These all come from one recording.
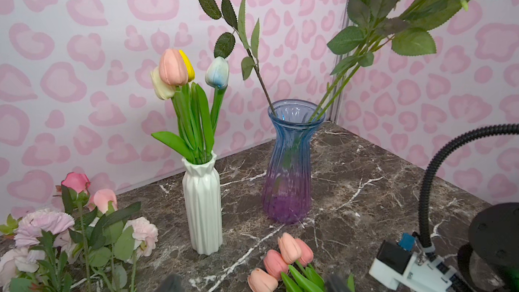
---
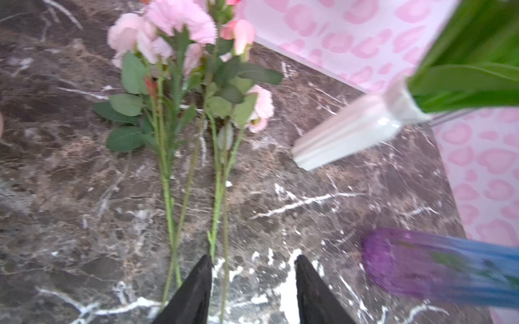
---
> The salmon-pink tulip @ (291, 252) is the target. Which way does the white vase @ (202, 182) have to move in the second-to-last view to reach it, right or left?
Right.
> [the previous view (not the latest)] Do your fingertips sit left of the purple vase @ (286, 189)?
Yes.
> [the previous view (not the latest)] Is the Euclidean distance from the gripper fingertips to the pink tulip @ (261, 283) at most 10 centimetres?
No.
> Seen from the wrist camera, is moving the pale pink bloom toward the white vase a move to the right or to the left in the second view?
Right.
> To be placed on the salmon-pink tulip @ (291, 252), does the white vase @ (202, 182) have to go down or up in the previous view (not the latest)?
Down.
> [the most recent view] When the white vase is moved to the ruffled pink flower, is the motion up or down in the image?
Up.
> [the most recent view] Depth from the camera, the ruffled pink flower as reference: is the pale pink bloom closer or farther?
Farther.
